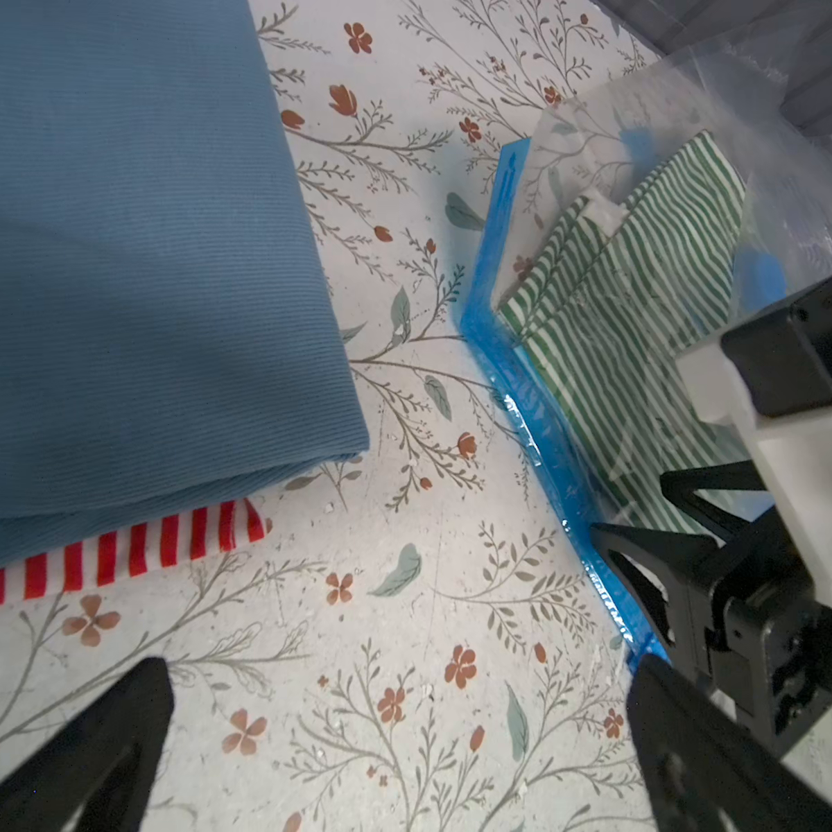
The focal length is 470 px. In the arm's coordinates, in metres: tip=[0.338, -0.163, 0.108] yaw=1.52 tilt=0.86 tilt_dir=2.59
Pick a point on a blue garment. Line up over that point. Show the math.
Blue garment: pixel (39, 353)
Where the gripper would land: (276, 621)
Gap right in the image ≈ -0.077 m
Gap up in the image ≈ 0.069 m
Image right, in the arm's axes = (cos(yaw), sin(yaw)) = (cos(1.52), sin(1.52)) = (0.051, 0.999)
Image up, in the arm's axes = (-sin(yaw), cos(yaw)) = (-0.999, 0.051)
Move = gap right * image right + gap up * image up = -0.077 * (0.051, 0.999) + 0.069 * (-0.999, 0.051) = (-0.073, -0.073) m
New position = tip + move = (0.338, -0.163) + (-0.073, -0.073) = (0.265, -0.236) m
Length of the move = sqrt((-0.073)^2 + (-0.073)^2) = 0.103 m
Already lined up (within 0.02 m)? 0.103 >= 0.02, so no
